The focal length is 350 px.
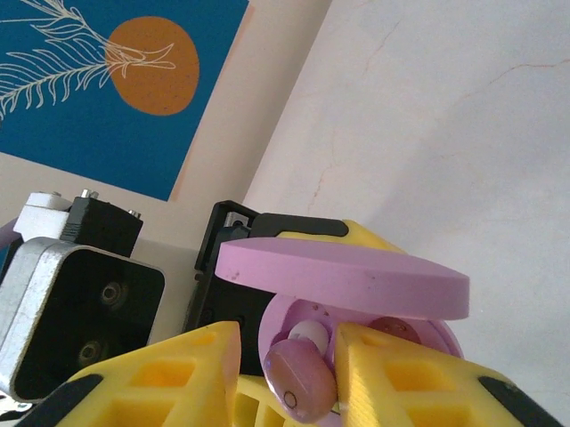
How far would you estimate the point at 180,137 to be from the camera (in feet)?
2.191

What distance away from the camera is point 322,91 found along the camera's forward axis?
615 millimetres

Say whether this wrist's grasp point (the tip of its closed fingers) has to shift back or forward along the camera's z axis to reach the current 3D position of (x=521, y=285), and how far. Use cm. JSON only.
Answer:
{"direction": "forward", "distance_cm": 21.6}

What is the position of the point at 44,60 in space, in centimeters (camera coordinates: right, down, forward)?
(-36.3, -23.3, 52.7)

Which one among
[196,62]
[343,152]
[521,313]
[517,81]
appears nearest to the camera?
[521,313]

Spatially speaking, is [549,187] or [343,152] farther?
[343,152]

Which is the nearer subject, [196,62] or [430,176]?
[430,176]

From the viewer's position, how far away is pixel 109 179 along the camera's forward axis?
62.9cm

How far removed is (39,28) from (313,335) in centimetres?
63.8

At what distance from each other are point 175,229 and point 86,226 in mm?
630

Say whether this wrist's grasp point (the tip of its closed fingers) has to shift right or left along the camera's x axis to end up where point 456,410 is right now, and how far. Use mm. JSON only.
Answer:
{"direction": "right", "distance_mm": 27}

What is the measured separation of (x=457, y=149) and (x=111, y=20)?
0.550 metres

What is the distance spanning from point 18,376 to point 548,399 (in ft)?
1.150

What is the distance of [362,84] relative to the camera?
21.34 inches

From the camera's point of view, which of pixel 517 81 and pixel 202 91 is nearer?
pixel 517 81

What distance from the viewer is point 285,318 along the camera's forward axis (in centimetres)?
10.0

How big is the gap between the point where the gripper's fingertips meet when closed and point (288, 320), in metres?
0.007

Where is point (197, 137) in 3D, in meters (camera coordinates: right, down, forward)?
(-0.168, -0.149, 0.684)

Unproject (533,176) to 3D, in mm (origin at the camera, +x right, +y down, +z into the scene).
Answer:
(235, -35, 325)

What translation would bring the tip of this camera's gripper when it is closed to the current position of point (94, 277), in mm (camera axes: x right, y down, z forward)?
(-62, -13, 19)

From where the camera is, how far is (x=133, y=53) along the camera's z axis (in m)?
0.582

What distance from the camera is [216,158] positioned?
718mm

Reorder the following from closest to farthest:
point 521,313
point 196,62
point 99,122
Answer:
1. point 521,313
2. point 99,122
3. point 196,62

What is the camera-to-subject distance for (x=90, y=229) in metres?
0.117

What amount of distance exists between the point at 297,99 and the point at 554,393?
1.870ft

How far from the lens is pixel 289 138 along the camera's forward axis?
0.658m

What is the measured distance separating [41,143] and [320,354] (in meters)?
0.637
